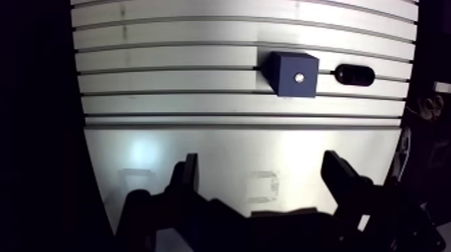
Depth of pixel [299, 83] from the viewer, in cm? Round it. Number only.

44

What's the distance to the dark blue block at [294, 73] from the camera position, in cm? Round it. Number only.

44

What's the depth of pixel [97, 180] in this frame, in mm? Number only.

600

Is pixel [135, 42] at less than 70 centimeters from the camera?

yes

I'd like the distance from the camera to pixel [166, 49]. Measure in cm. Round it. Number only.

49

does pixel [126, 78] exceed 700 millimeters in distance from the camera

no

